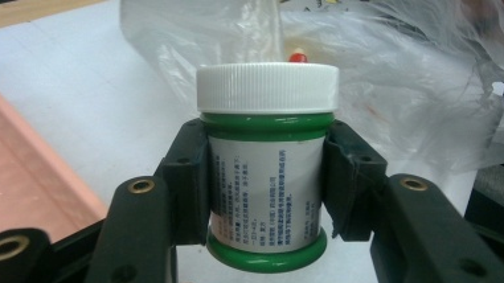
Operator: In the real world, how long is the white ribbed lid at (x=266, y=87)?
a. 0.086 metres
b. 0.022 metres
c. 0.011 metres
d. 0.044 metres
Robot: d.
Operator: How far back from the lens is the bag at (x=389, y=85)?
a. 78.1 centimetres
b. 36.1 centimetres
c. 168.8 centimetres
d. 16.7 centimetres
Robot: b.
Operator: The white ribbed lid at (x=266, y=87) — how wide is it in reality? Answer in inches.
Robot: 0.6 inches
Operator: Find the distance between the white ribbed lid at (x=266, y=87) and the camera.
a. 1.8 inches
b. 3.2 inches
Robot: b.
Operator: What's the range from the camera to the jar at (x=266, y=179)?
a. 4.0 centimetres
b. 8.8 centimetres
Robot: b.
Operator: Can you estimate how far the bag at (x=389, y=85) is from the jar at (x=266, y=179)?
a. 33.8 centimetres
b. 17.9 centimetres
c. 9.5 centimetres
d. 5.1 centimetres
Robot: a.
